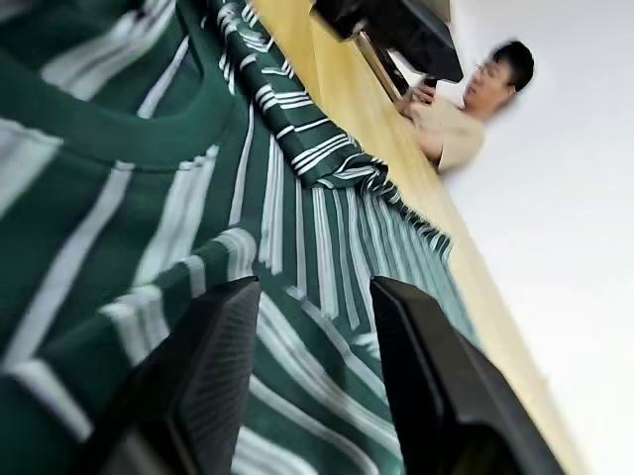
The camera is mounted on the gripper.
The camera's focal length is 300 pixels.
- nearer of the point at <91, 85> and the point at <194, 357>: The point at <194, 357>.
- nearer of the point at <28, 79> and the point at <345, 441>: The point at <28, 79>.
- nearer of the point at <275, 396> and the point at <246, 367>: The point at <246, 367>.
- the point at <158, 248> depth estimate: 0.104 metres.
